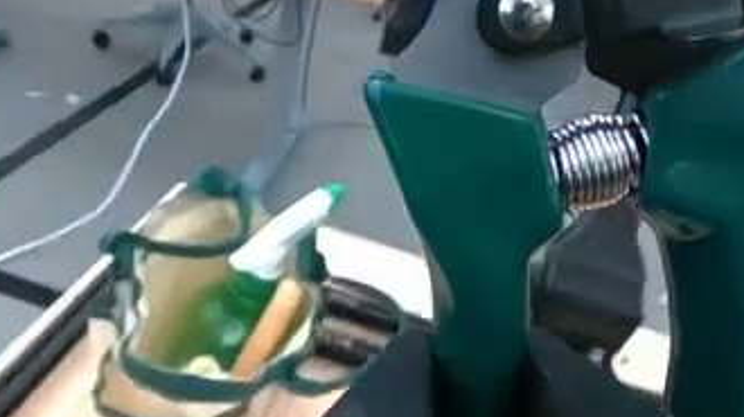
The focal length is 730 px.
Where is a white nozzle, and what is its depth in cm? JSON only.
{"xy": [260, 258], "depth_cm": 47.2}
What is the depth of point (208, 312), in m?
0.497
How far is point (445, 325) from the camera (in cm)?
9.6
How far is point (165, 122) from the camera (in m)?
2.571
